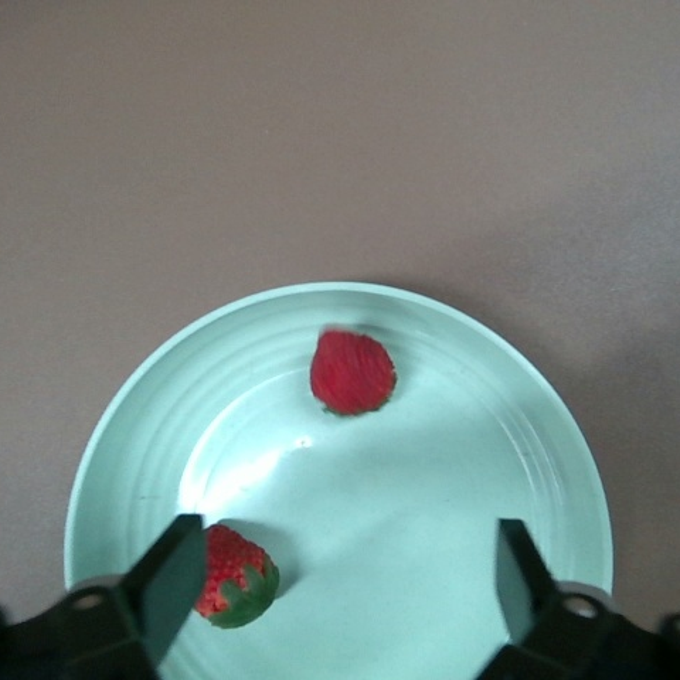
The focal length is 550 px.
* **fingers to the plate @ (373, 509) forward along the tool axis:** 5 centimetres
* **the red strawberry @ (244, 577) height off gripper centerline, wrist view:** 2 centimetres down
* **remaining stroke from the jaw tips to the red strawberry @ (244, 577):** 3 centimetres
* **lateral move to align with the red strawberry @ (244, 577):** 4 centimetres left
